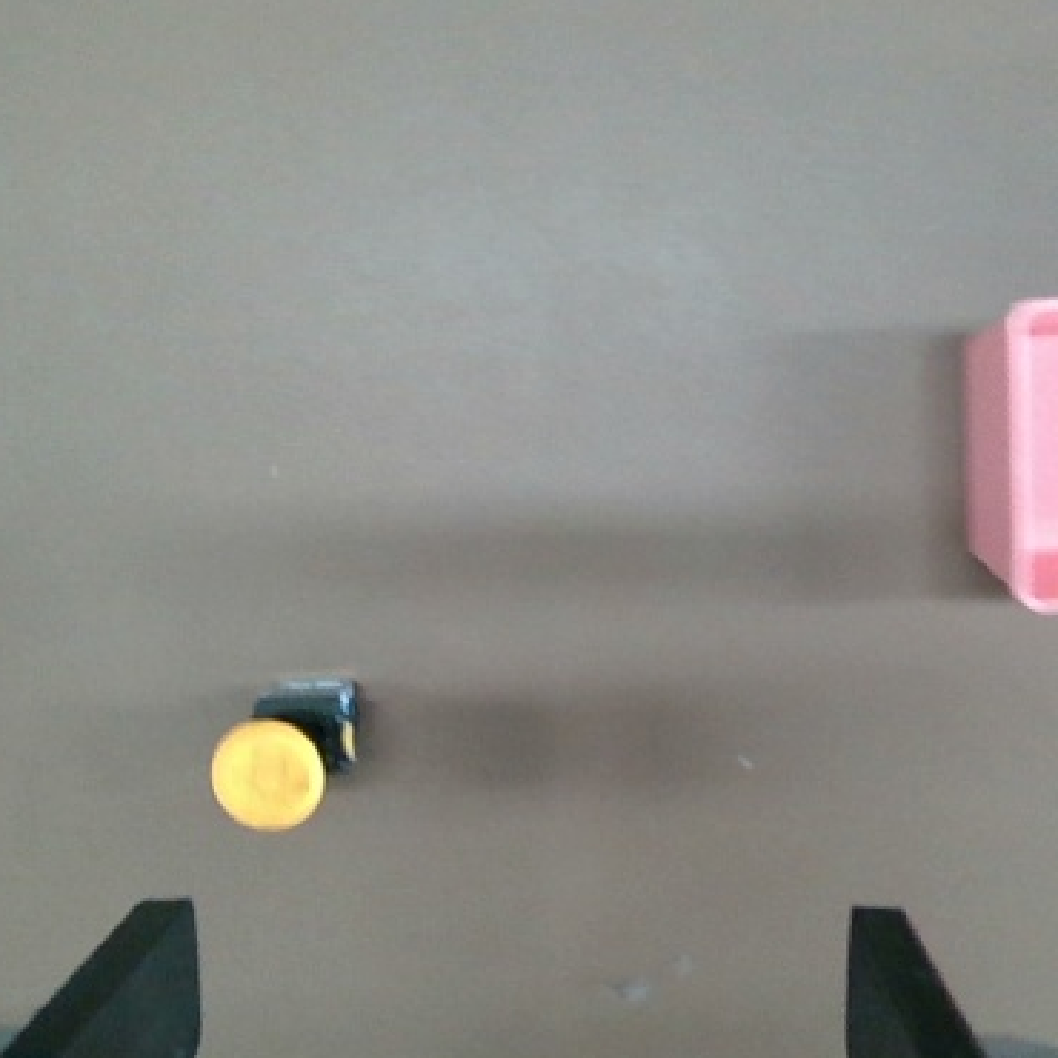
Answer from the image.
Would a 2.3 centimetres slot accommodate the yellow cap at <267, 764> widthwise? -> no
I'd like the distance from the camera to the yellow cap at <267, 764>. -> 38.2 centimetres
